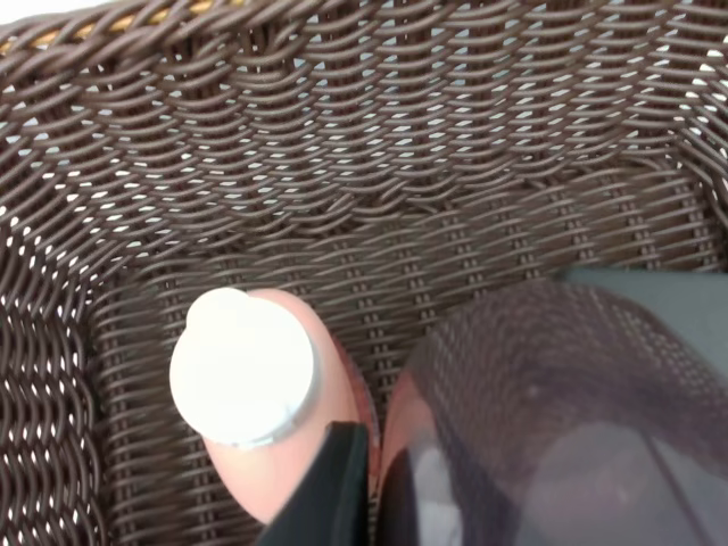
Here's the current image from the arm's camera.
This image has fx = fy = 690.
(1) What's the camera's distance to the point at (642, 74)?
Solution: Approximately 0.230 m
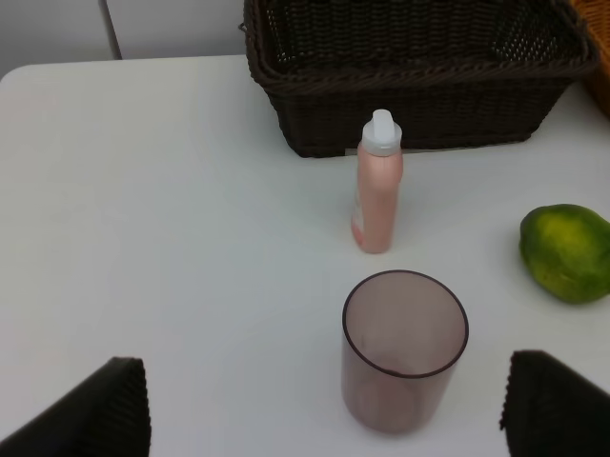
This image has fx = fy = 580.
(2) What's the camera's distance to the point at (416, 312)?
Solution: Approximately 0.357 m
